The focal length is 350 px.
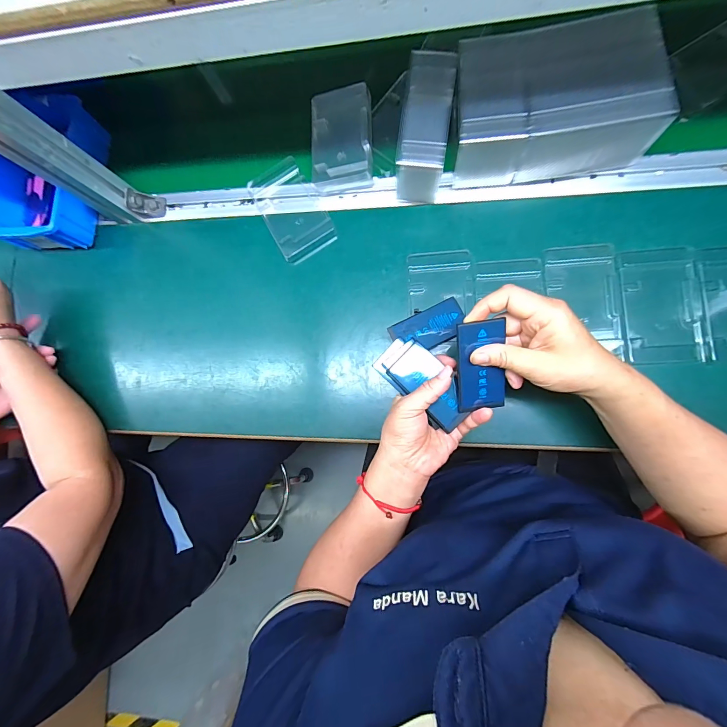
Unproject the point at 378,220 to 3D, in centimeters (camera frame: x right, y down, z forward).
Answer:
(1.9, -18.5, 44.8)

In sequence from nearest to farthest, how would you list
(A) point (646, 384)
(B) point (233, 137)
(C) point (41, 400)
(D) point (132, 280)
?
(A) point (646, 384)
(C) point (41, 400)
(D) point (132, 280)
(B) point (233, 137)

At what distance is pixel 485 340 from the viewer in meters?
0.312

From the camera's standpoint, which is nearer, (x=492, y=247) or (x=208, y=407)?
(x=492, y=247)

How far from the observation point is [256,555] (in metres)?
1.253

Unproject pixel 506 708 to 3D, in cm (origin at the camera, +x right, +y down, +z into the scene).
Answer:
(6.8, 16.5, 16.5)

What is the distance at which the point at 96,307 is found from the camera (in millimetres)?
508

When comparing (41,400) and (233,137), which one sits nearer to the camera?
(41,400)

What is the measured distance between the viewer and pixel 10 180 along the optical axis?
0.496m

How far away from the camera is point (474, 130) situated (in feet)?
1.231

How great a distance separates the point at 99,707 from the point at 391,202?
169.6cm

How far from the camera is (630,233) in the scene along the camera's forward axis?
1.298 ft

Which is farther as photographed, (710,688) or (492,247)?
(492,247)

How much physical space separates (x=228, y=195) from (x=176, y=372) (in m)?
0.262

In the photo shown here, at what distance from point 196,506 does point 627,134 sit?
2.559ft

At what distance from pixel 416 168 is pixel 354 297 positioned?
159 mm

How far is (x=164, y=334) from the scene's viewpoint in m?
0.474

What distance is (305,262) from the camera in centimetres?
45.7

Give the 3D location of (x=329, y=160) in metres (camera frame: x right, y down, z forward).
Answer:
(-0.045, -0.265, 0.450)

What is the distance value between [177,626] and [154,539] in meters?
0.915

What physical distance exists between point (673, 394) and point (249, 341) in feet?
1.707

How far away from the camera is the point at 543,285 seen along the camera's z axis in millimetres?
399

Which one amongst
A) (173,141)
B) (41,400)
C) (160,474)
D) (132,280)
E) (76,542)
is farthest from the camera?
(173,141)
